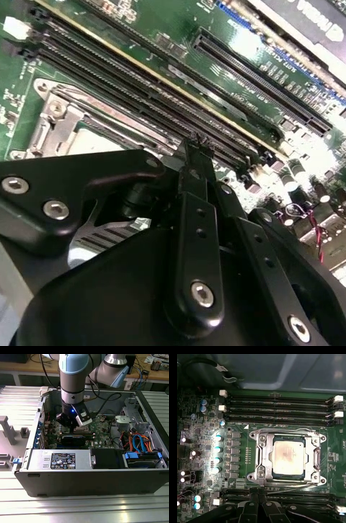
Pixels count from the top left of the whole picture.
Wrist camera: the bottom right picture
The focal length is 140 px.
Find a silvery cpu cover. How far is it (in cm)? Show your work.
Location: (261, 456)
Opposite edges: (255, 457), (320, 458)
Size in pixels = √((320 − 255)² + (458 − 457)²) = 65 px
True size ≈ 8.3 cm
Distance = focal length × true size / size in pixels = 140 × 8.3 / 65 = 17.9 cm
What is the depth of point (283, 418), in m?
0.19
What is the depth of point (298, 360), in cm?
13.2
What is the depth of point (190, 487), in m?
0.18
